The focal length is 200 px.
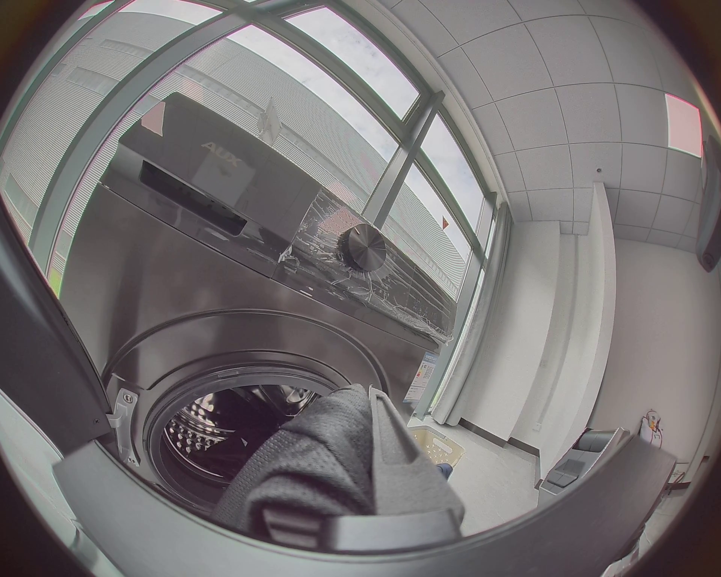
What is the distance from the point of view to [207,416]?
0.376m

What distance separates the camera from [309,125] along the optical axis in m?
0.894

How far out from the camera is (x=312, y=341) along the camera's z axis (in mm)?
228

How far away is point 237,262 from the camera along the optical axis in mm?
164

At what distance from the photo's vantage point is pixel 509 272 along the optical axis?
85.49 inches

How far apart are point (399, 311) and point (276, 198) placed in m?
0.216

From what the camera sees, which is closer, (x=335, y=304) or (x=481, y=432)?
(x=335, y=304)

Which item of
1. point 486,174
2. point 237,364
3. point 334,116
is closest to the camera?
point 237,364

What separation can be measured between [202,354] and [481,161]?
2.806 metres

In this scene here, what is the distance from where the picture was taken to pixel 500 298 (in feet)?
6.984

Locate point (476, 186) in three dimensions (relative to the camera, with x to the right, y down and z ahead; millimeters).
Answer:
(1431, -1252, 2019)

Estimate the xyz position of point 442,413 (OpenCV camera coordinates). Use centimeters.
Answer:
(87.2, 133.5, 174.4)

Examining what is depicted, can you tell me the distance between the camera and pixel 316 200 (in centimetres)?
20.0

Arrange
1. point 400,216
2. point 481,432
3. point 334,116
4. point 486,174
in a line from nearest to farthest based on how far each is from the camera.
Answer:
point 334,116 < point 400,216 < point 481,432 < point 486,174

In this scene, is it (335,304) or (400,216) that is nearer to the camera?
(335,304)

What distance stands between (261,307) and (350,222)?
139 mm

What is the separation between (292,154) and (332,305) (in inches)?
40.92

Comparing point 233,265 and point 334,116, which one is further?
point 334,116

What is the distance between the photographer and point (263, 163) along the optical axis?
6.37 inches

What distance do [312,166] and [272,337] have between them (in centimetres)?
107.8

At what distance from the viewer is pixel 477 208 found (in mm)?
2100

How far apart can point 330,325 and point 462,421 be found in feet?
8.403

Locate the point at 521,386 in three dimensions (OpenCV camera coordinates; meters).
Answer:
(1.756, 1.085, 1.604)
